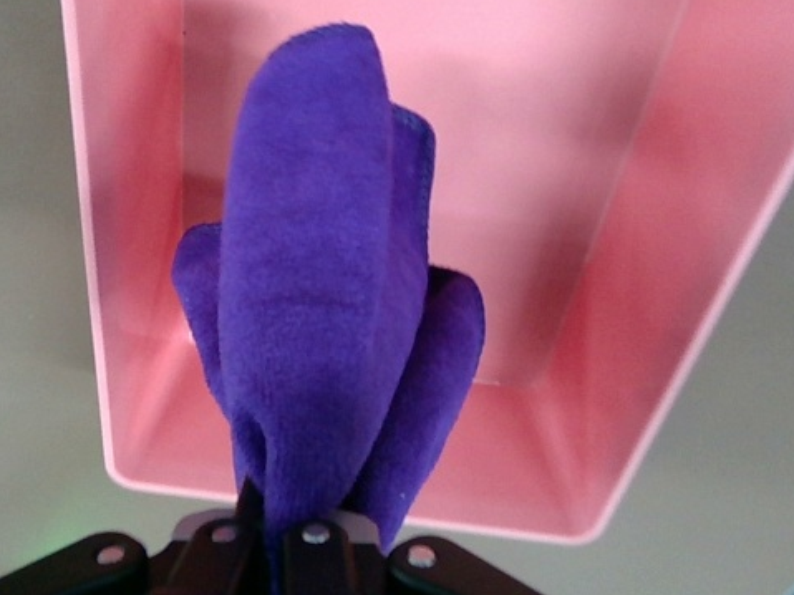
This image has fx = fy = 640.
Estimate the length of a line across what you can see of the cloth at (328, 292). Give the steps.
Real size ≈ 12.3 cm
Endpoints: (262, 68), (398, 529)
Size in the image = √((398 - 262)² + (529 - 68)²) = 481 px
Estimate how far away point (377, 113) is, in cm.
16.5
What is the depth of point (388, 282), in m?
0.16
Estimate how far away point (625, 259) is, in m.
0.31
